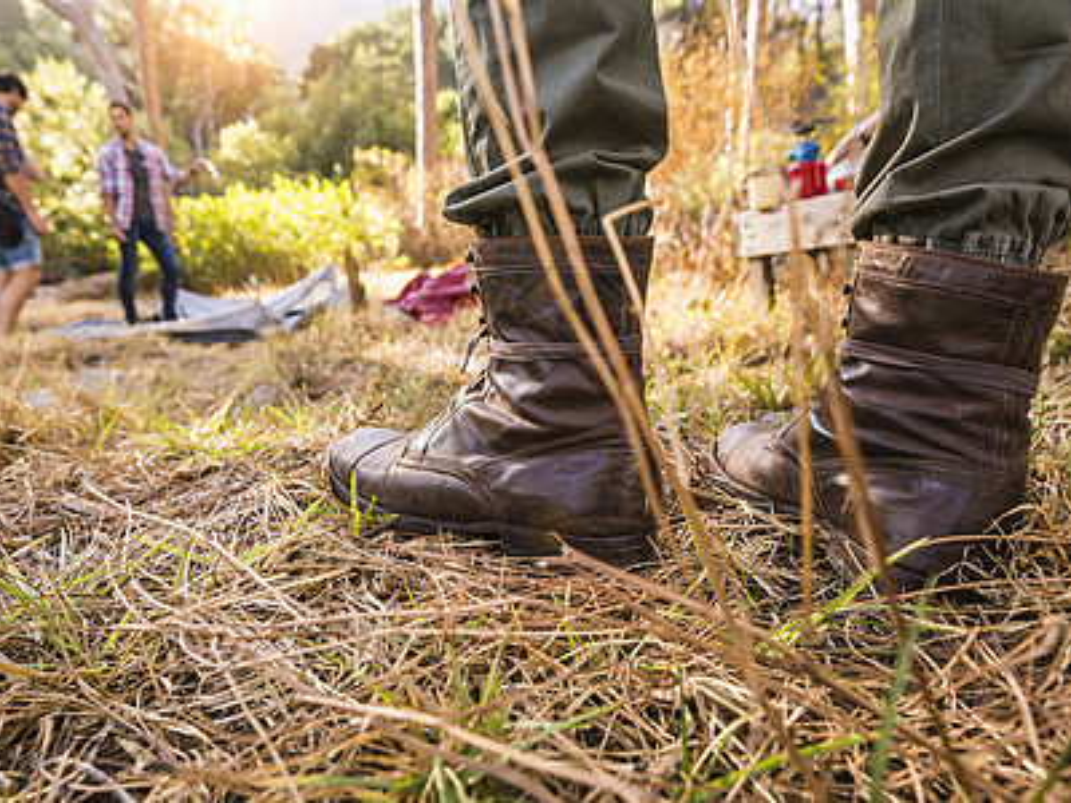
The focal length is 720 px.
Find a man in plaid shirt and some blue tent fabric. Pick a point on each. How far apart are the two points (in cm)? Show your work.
Man in plaid shirt: at (9, 194), depth ≈ 479.8 cm
Blue tent fabric: at (234, 311), depth ≈ 484.1 cm
Gap in the image plane ≈ 167.3 cm
Depth gap = 484.1 - 479.8 = 4.3 cm
Total distance = sqrt(gap in the image plane^2 + depth gap^2) = sqrt(167.3^2 + 4.3^2) = 167.4 cm
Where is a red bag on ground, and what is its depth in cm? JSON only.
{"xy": [435, 295], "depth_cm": 434.0}
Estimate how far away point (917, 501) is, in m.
1.437
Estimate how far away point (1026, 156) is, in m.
1.436
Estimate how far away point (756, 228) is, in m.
3.315
